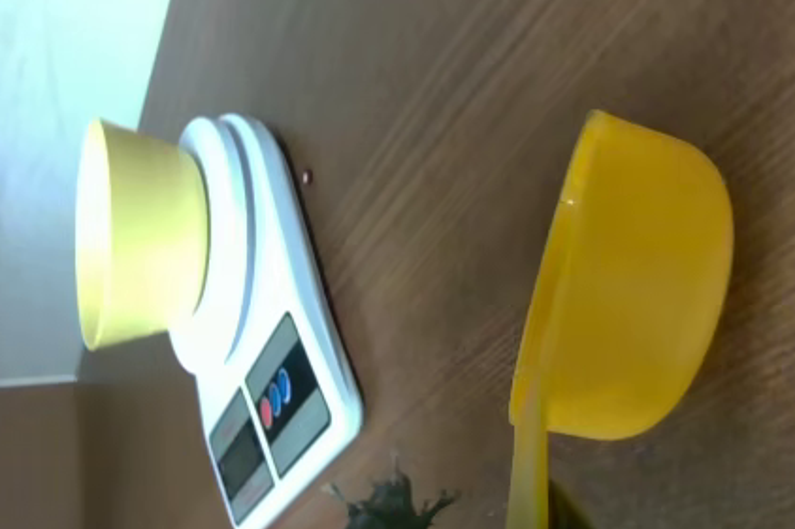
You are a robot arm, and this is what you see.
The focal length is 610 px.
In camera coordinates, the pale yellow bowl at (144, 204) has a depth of eleven inches.
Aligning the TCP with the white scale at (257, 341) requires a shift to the left.
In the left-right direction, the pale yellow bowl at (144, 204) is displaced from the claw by six inches to the left.
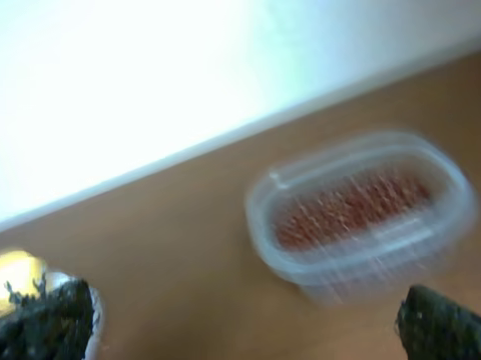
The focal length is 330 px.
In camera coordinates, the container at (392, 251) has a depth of eight inches.
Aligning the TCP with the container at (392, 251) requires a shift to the right.
